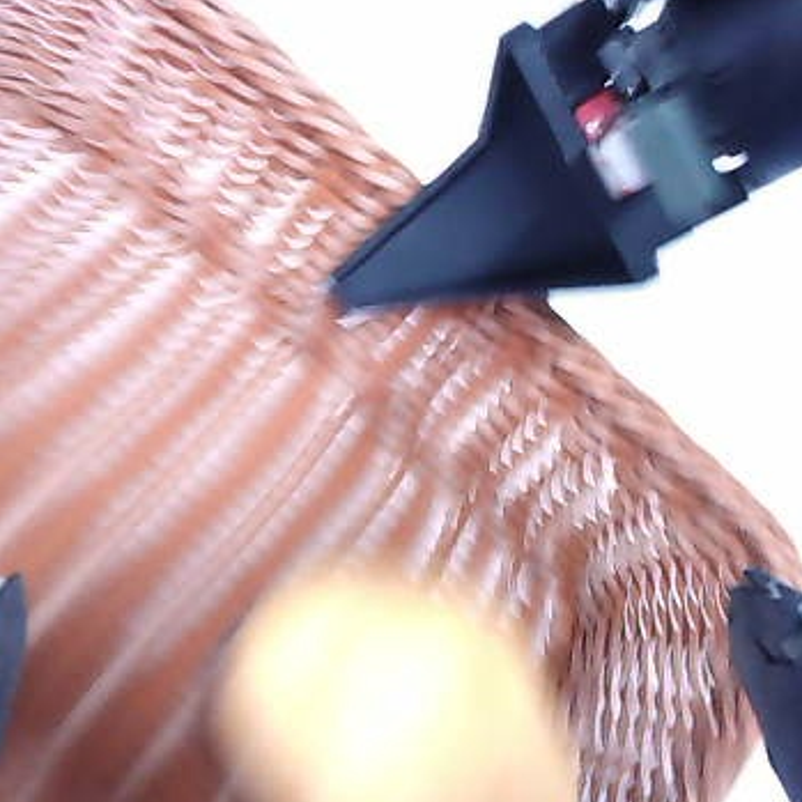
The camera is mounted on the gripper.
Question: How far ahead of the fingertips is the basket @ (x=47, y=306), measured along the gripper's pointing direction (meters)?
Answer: 0.182 meters.

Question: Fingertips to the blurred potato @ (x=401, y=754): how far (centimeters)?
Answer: 2.8 centimeters.

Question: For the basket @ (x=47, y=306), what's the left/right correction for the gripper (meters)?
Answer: Left: 0.099 meters.

